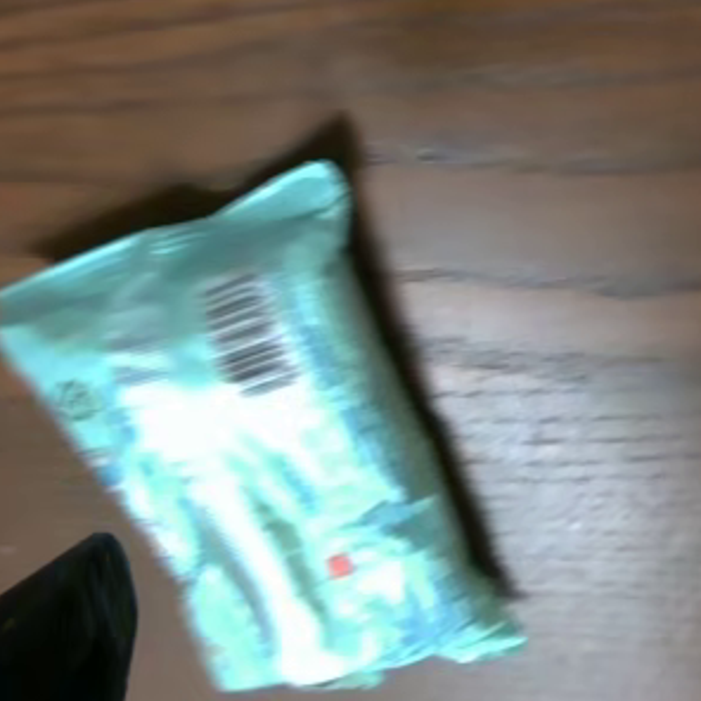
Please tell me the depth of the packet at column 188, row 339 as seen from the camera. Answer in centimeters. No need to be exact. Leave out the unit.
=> 15
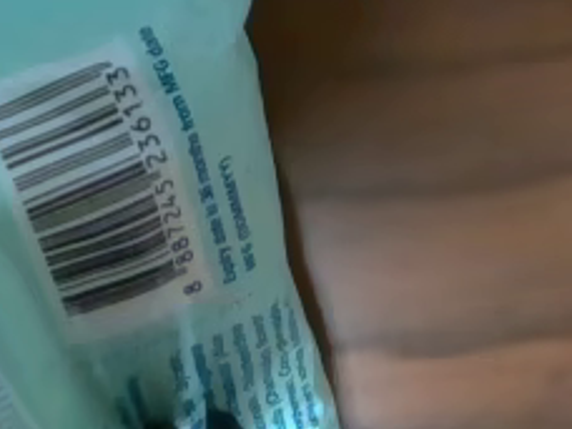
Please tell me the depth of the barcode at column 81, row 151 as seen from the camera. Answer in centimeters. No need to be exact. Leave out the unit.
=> 9
